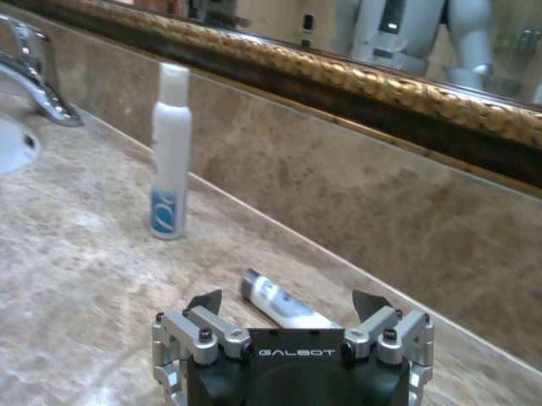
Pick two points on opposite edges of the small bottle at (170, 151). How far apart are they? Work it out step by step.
True span ≈ 3.6 cm
Edge pixels: (153, 151), (189, 152)
Span in the image = √((189 - 153)² + (152 - 151)²) = 36 px
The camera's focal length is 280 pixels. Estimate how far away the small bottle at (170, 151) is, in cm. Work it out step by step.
Distance from the camera = focal length × true span / span in the image = 280 × 3.6 / 36 = 28.0 cm
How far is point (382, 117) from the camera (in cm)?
31.0
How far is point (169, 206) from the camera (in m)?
0.299
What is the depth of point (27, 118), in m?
0.534
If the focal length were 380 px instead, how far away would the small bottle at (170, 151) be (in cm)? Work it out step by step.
Distance from the camera = focal length × true span / span in the image = 380 × 3.6 / 36 = 38.0 cm
